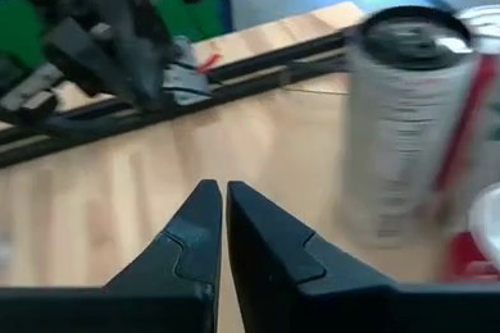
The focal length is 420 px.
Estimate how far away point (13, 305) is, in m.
0.03
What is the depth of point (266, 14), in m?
2.43
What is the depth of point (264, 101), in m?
0.64
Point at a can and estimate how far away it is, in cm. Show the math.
Pixel: (412, 56)
Opposite edges: (347, 108), (447, 141)
Size in the image = √((447 − 347)² + (141 − 108)²) = 105 px
True size ≈ 5.2 cm
Distance = focal length × true size ÷ size in the image = 420 × 5.2 ÷ 105 = 20.8 cm
